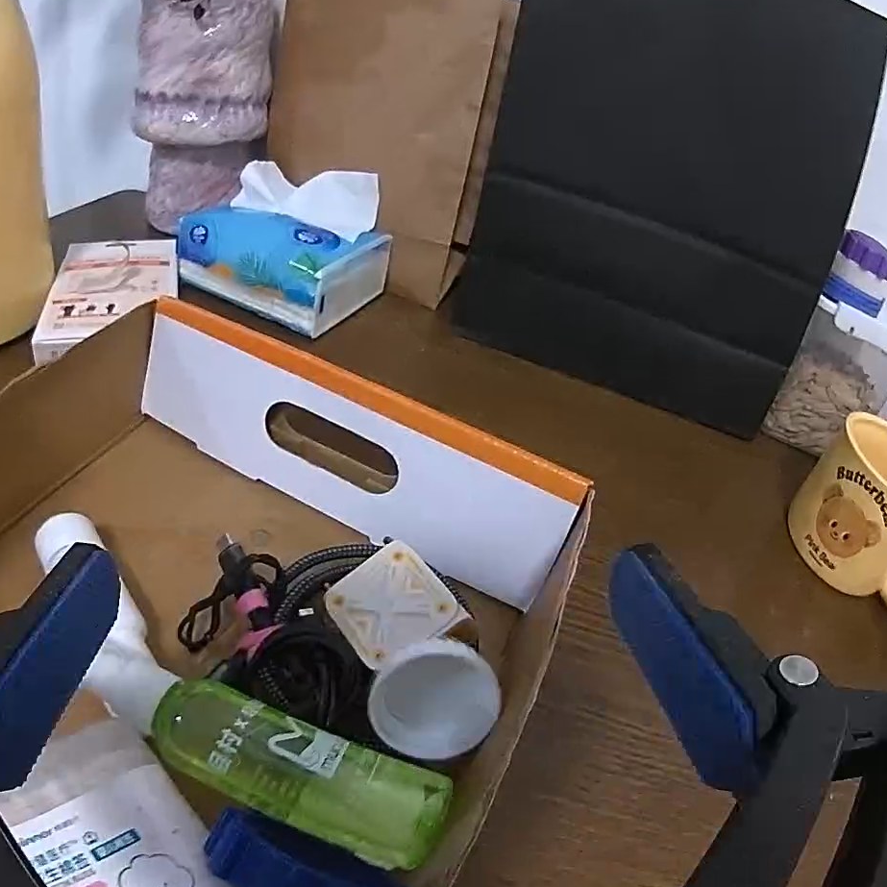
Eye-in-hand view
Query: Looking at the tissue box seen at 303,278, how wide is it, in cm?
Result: approximately 7.3 cm
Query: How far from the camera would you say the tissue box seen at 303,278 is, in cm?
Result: approximately 38.4 cm
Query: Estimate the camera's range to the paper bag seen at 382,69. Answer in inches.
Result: approximately 16.6 in
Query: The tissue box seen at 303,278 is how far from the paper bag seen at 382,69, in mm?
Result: approximately 188 mm
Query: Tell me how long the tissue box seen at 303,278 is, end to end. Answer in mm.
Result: approximately 160 mm
